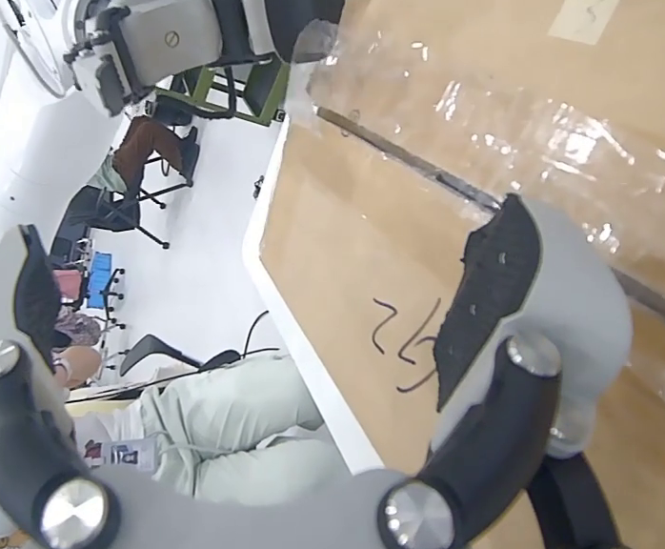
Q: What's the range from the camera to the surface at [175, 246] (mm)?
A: ~2969 mm.
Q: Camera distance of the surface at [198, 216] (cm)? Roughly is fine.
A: ~269 cm.
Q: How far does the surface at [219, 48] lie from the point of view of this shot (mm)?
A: ~238 mm.
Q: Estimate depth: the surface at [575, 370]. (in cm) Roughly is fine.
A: ~8 cm.
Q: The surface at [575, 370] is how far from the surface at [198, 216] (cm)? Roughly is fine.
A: ~278 cm.
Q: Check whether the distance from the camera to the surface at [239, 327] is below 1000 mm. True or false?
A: False.
